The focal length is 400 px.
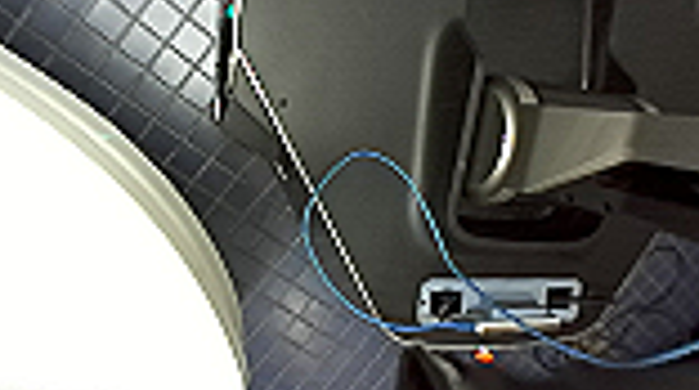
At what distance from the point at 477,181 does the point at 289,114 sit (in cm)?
19.0

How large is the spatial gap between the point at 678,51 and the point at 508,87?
0.33m

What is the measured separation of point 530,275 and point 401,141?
0.785 ft

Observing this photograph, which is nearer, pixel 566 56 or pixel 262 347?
pixel 566 56

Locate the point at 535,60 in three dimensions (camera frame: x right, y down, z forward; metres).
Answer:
(0.224, -0.162, 0.488)

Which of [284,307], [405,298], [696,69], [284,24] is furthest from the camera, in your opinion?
[284,307]

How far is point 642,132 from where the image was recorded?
0.877 feet

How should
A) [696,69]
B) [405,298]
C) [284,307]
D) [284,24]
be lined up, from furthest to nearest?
[284,307] → [696,69] → [405,298] → [284,24]

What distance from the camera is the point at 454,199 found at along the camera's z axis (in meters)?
0.40

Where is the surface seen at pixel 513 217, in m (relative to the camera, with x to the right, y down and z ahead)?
(0.202, 0.028, 0.497)

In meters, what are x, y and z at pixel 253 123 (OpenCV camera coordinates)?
(-0.092, -0.068, 0.385)

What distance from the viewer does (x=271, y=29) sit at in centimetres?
37.3

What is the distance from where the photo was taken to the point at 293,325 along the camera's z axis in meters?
0.70

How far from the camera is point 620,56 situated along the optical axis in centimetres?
49.3

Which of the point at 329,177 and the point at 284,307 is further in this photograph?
the point at 284,307

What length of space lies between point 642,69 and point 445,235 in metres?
0.34

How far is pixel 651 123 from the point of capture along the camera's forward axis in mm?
262

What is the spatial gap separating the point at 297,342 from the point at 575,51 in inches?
24.49

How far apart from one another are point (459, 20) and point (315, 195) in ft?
0.77

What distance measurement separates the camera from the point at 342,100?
397 millimetres

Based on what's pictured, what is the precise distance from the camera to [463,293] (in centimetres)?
45.5

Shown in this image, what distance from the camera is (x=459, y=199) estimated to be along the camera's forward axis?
43.7 cm

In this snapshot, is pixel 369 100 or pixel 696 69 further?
pixel 696 69
